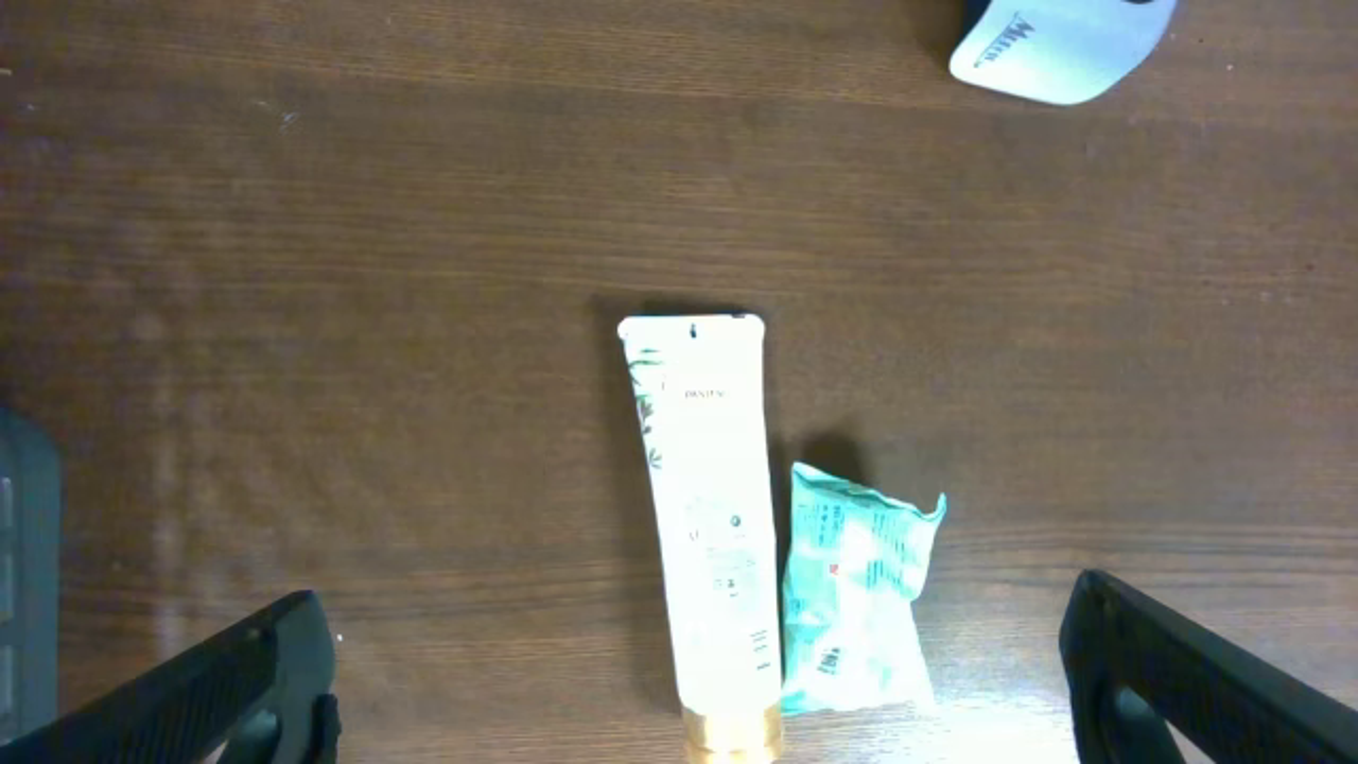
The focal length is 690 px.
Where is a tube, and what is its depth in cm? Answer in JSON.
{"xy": [694, 353], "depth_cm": 34.0}
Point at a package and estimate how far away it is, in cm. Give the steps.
Position in the image: (860, 531)
Opposite edges: (854, 707), (868, 489)
Apparent size = √((868 - 854)² + (707 - 489)²) = 218 px
Physical size ≈ 11.4 cm
Depth = focal length · physical size / apparent size = 690 · 11.4 / 218 = 36.1 cm
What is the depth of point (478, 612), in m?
0.343
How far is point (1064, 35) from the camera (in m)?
0.335
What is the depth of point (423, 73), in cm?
34.5
